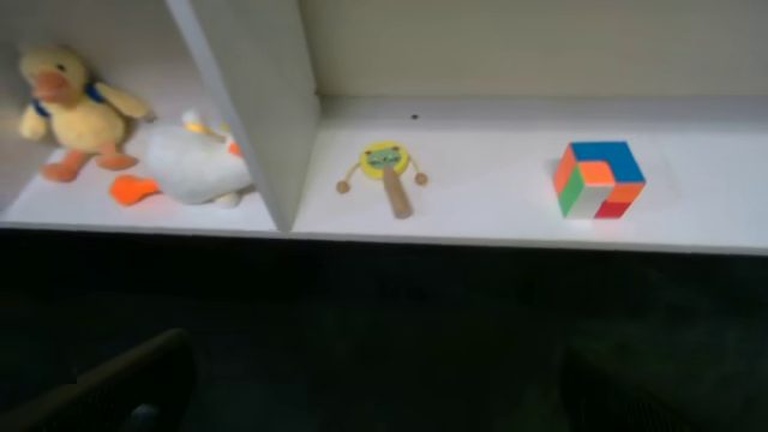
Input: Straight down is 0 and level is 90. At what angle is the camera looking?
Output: 36°
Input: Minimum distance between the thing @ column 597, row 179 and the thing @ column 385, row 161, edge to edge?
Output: 0.122 meters
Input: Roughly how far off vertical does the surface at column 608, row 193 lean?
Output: 1°
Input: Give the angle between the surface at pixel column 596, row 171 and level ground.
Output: 2°
